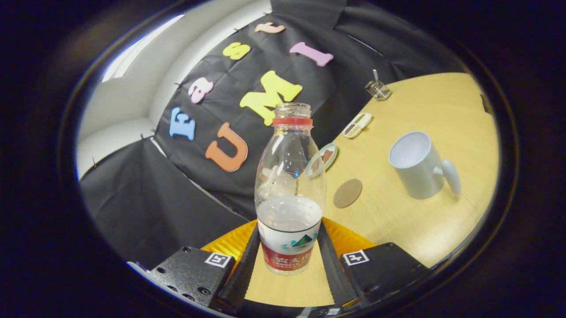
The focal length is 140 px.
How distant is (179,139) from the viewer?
940mm

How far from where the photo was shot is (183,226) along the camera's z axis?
0.702 m

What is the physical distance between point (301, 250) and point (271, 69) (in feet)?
3.349

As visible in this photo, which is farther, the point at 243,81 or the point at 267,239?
the point at 243,81

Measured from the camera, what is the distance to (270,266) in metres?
0.129

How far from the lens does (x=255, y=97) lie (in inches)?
31.50

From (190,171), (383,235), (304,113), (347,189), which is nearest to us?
(304,113)

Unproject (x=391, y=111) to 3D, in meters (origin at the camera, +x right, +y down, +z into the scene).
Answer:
(0.411, -0.245, 0.429)

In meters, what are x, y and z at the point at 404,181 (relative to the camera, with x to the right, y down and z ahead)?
(0.187, 0.031, 0.177)

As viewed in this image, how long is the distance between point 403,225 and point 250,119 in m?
0.917

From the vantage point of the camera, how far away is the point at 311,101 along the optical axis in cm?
77.1

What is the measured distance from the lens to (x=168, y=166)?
93.3 cm

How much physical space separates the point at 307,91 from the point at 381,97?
1.404 feet

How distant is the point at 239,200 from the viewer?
101.1 centimetres

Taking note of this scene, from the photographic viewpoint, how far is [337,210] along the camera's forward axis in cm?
34.1

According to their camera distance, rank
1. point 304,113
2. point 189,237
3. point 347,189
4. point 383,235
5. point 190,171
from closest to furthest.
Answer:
point 304,113
point 383,235
point 347,189
point 189,237
point 190,171

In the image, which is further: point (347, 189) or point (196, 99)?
point (196, 99)

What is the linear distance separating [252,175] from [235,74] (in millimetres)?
827

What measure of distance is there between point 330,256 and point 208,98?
45.09 inches

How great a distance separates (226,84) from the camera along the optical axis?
78.8 cm

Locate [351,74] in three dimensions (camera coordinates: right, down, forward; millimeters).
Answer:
(404, -663, 686)

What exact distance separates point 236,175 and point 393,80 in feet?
4.575

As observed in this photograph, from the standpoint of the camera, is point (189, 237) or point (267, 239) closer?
point (267, 239)
